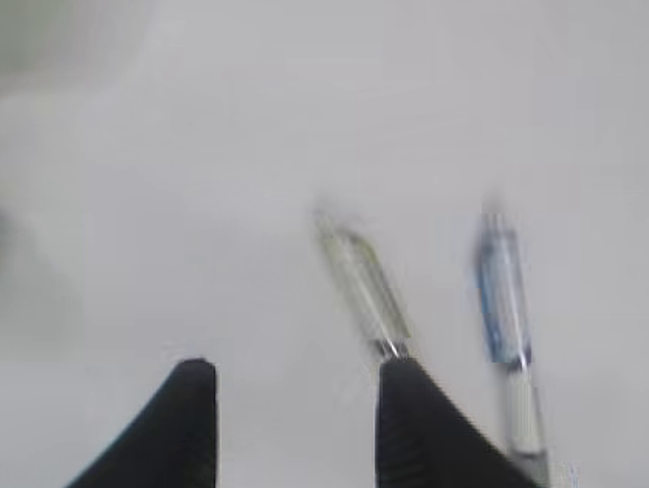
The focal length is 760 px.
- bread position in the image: not in frame
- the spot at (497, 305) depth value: 28.5 cm
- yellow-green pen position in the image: (361, 288)
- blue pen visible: yep
